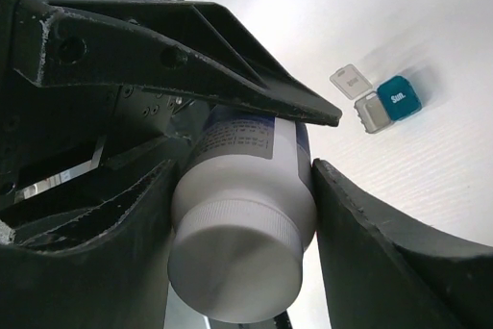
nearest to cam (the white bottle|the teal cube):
the white bottle
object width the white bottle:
4.6 centimeters
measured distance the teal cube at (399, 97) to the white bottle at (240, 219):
30.5 centimeters
